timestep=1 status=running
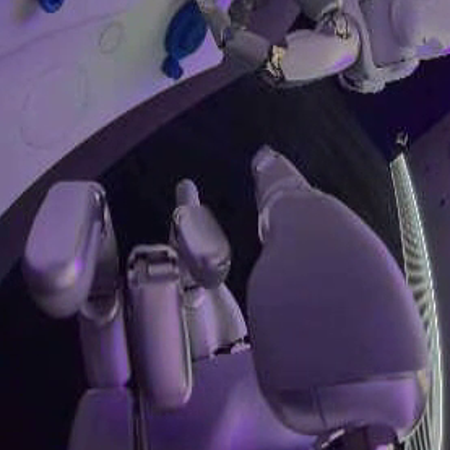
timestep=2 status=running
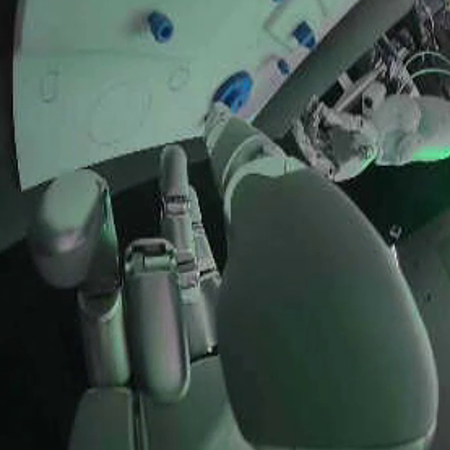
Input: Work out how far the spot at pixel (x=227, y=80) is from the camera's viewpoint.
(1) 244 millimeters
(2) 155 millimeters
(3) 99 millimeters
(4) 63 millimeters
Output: 1
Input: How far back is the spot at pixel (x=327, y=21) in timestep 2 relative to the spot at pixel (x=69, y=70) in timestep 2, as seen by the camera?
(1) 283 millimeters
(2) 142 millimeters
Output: 2
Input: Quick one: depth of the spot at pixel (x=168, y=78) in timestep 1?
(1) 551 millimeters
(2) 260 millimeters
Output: 2
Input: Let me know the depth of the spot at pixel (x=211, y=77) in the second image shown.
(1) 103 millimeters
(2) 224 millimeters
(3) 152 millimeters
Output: 2
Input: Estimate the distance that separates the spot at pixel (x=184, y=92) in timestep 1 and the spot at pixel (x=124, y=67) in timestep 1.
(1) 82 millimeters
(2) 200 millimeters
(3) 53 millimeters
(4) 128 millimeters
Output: 2
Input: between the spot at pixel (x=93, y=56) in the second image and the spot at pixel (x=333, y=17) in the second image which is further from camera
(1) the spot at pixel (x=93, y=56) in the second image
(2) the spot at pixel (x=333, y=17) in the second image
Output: 2
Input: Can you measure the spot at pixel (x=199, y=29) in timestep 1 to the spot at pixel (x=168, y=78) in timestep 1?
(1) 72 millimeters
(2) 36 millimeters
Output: 1
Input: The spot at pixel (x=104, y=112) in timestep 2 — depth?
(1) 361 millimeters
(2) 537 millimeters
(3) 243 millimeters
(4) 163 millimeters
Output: 4
